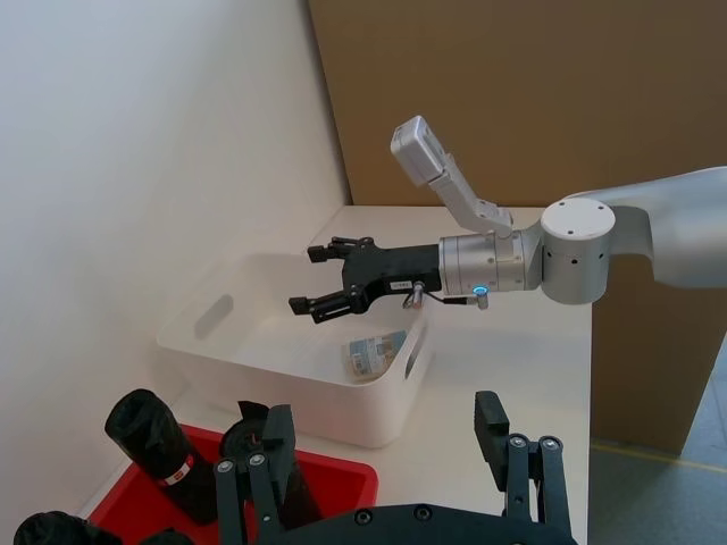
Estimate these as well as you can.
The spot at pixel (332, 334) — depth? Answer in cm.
64.0 centimetres
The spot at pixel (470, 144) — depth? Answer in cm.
80.3 centimetres
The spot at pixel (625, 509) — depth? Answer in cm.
101.2 centimetres
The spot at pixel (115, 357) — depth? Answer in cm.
51.0 centimetres
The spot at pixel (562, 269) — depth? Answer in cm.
37.9 centimetres
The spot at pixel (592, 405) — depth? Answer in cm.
109.0 centimetres
